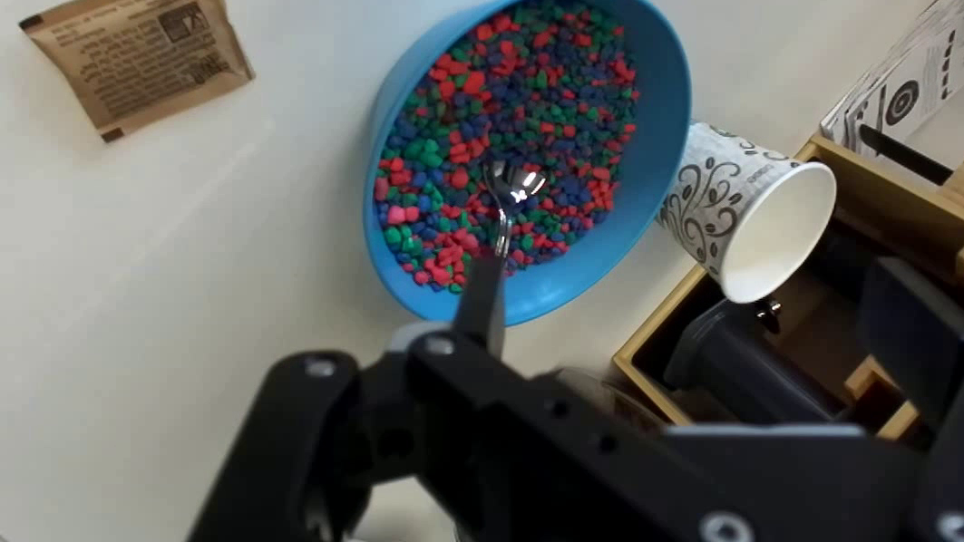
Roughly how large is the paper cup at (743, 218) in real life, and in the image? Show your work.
Real size ≈ 7.8 cm
Edge pixels: (720, 284), (768, 149)
Size in the image = sqrt((768 - 720)^2 + (284 - 149)^2) = 143 px
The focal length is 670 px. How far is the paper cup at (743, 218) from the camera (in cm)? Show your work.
Distance = focal length * real size / size in the image = 670 * 7.8 / 143 = 36.5 cm
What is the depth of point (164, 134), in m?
0.262
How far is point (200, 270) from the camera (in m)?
0.302
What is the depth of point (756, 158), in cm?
35.9
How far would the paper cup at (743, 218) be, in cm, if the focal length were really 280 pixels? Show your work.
Distance = focal length * real size / size in the image = 280 * 7.8 / 143 = 15.3 cm
